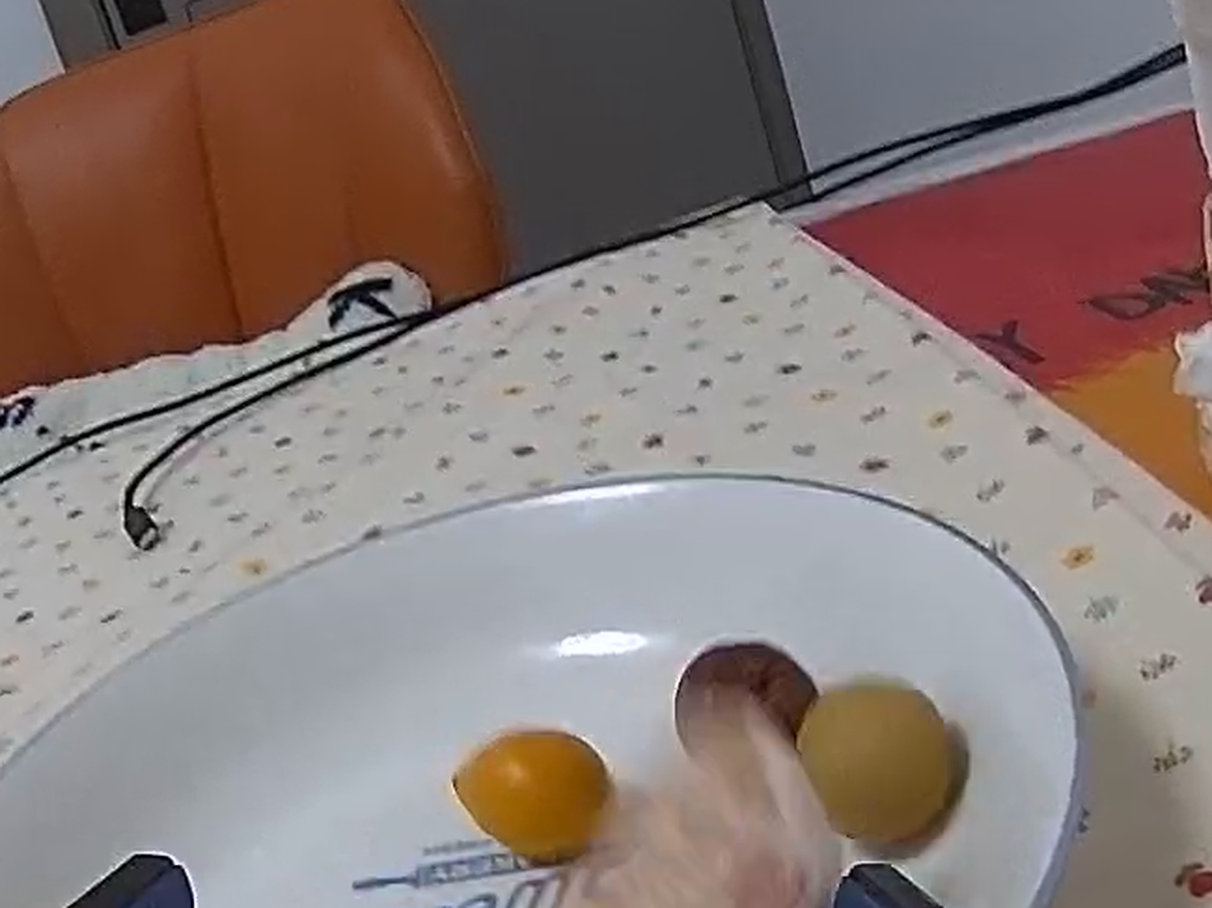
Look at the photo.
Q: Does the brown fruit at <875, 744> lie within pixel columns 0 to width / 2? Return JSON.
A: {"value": "no"}
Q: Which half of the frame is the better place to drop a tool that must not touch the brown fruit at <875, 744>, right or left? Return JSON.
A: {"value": "left"}
